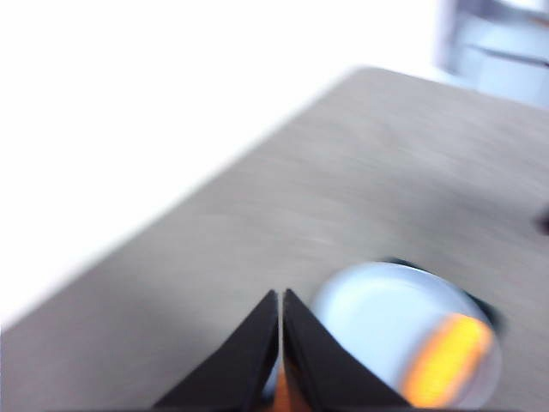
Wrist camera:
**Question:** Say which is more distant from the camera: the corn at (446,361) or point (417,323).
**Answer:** point (417,323)

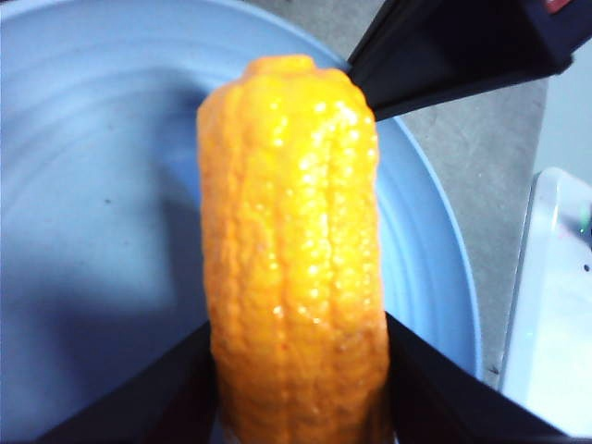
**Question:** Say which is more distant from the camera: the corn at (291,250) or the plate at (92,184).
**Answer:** the plate

